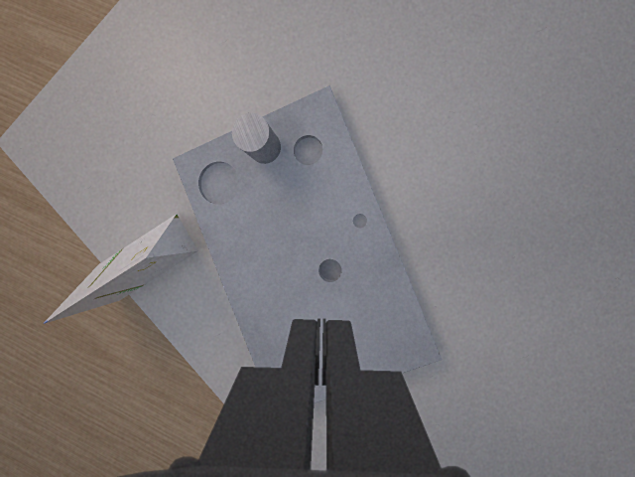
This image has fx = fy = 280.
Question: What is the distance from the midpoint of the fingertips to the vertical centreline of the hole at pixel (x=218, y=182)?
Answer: 10.8 cm.

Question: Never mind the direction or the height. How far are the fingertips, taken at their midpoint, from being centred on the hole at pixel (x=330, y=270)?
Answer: 1.5 cm.

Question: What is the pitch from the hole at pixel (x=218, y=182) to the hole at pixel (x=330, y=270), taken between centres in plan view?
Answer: 9.7 cm.

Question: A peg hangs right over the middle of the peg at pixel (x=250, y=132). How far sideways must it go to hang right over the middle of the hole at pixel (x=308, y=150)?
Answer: 3.0 cm.

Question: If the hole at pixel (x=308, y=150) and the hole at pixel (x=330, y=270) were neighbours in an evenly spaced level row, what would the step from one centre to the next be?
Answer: 8.2 cm.

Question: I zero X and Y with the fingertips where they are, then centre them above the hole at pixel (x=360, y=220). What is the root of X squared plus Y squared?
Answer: 5.2 cm.

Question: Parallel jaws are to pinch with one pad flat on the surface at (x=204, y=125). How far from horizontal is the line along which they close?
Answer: 90 degrees.

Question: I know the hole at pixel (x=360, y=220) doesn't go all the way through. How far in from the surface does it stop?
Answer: 0.3 cm.

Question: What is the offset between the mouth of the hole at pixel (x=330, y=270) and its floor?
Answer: 0.8 cm.

